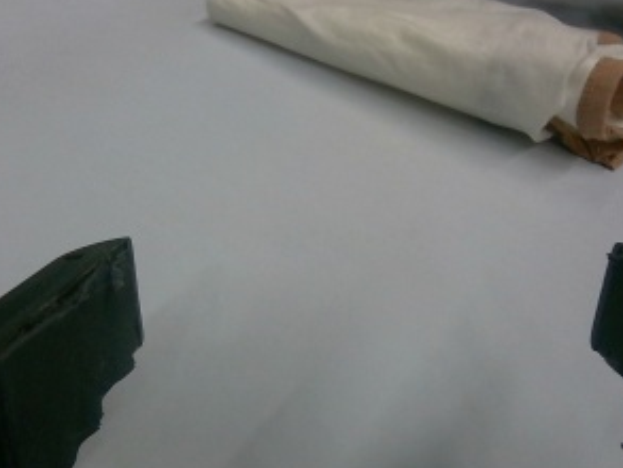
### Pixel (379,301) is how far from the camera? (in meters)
0.151 meters.

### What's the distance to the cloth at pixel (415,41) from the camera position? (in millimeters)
217 millimeters.

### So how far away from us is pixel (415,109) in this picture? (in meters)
0.230 meters.

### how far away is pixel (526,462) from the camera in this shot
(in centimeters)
11.9 centimeters.

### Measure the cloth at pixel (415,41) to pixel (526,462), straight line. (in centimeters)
18.1 centimeters.

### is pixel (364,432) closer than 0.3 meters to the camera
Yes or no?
Yes.

